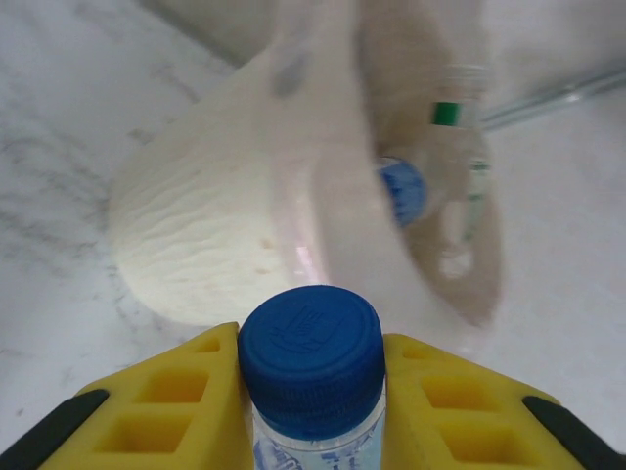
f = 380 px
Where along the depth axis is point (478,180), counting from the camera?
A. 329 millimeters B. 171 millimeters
A. 329 millimeters
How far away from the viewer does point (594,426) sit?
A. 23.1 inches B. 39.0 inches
A. 23.1 inches
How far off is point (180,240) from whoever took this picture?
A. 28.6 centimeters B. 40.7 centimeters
A. 28.6 centimeters
